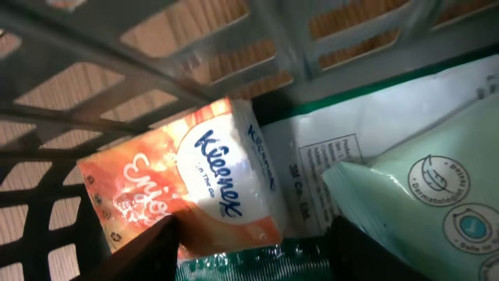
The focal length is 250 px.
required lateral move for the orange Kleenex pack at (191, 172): left
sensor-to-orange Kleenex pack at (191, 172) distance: 3 inches
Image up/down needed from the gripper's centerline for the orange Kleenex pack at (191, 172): up
